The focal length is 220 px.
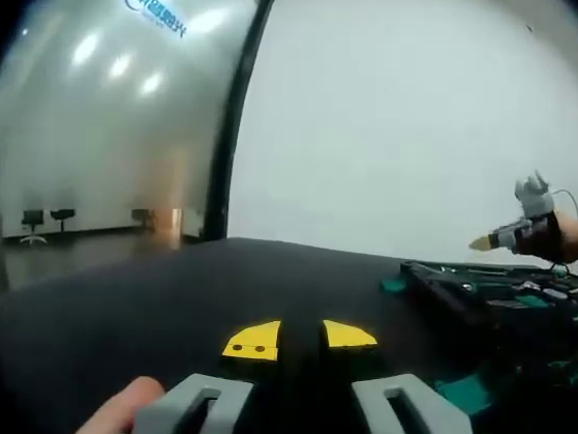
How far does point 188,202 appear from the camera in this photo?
56.7 centimetres

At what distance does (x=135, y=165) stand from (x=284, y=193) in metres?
0.42

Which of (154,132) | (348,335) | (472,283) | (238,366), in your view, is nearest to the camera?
(238,366)

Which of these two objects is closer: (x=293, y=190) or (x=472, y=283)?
(x=472, y=283)

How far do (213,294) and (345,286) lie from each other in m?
0.17

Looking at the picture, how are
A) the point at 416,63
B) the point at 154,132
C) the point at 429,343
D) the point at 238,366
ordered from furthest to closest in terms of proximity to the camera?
the point at 416,63, the point at 154,132, the point at 429,343, the point at 238,366

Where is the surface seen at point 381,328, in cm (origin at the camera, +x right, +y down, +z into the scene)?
(8.0, 9.9, 16.3)

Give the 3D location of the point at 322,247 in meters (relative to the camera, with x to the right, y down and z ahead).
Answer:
(0.096, 0.087, 0.629)

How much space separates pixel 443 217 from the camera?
1.756 ft

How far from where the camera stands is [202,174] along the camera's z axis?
1.990 ft

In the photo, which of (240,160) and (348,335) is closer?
(348,335)

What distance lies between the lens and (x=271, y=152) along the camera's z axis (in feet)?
2.16

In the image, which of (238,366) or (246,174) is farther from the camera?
(246,174)

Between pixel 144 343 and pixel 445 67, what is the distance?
988mm

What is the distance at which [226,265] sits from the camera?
1.046 ft

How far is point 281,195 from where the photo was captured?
0.65 m

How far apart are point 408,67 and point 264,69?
51.2 centimetres

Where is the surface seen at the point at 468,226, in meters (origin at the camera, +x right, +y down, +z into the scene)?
(0.556, 0.023, 0.510)

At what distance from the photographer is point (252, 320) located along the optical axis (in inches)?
6.52

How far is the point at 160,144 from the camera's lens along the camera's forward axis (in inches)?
16.76

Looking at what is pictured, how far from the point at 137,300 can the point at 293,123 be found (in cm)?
62.4

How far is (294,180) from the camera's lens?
2.113 feet

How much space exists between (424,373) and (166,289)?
243 millimetres
